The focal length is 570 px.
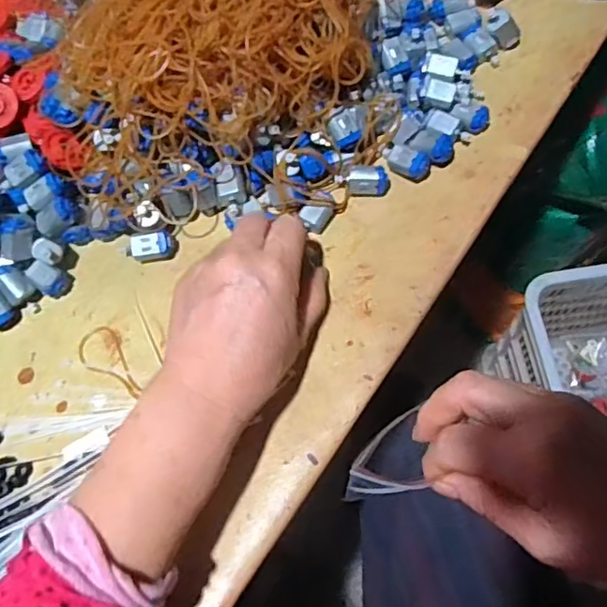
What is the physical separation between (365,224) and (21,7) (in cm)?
36.9

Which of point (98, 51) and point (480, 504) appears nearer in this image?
point (480, 504)

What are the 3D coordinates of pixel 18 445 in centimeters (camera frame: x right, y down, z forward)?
(-17.8, 8.8, 36.9)

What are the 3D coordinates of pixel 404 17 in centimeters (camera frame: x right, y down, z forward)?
(7.7, -21.6, 41.9)

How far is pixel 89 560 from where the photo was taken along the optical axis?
0.840ft

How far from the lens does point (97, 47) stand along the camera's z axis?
0.374 m

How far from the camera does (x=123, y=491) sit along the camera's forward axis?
0.896 ft

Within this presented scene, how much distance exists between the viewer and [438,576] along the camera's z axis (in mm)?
500

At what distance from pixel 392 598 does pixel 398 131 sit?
0.389 metres

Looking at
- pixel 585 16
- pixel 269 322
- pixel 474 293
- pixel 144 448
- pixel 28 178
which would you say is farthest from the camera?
pixel 474 293

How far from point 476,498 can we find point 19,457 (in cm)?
27.3

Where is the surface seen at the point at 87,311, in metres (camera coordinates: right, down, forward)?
(-0.148, 0.005, 0.399)

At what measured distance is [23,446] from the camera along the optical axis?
368 mm

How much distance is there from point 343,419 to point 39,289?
0.739 feet

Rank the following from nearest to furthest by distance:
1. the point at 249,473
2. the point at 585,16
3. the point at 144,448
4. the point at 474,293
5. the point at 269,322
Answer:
the point at 144,448 < the point at 269,322 < the point at 249,473 < the point at 585,16 < the point at 474,293

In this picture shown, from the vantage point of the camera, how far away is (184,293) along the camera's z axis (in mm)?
325

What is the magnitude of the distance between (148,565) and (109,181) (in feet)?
0.809

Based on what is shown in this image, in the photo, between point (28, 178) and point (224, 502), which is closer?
point (224, 502)

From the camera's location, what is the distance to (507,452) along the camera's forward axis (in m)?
0.260

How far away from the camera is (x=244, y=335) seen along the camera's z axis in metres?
0.309

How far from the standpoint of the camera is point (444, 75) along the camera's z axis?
0.402 metres

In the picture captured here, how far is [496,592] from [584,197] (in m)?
0.428

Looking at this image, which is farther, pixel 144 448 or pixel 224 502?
pixel 224 502
